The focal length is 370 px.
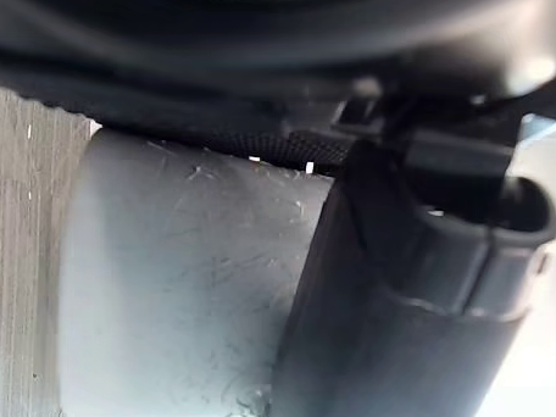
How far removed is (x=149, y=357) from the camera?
0.260ft

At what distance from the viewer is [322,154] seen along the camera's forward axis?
84mm

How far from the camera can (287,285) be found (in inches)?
3.30

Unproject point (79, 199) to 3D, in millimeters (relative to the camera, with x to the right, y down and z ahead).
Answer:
(-43, -2, 82)

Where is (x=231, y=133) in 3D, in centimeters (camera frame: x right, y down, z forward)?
(-0.9, -1.5, 7.6)

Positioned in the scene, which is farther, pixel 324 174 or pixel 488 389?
pixel 324 174

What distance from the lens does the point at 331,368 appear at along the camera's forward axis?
0.060 meters

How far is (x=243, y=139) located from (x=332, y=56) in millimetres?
36

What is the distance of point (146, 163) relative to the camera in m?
0.086

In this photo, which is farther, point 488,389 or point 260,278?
point 260,278

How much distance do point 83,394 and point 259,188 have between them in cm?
6.0

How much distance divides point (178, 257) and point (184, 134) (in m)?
0.027

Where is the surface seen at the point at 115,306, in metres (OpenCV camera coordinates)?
(-0.035, 0.021, 0.079)

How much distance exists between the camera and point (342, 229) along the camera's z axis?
0.193ft

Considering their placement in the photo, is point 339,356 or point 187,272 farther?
point 187,272

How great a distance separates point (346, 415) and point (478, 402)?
0.022m

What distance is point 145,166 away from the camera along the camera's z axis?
0.281 ft

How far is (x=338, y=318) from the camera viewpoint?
0.192ft

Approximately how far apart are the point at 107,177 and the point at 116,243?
0.015m

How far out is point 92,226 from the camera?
0.266 feet
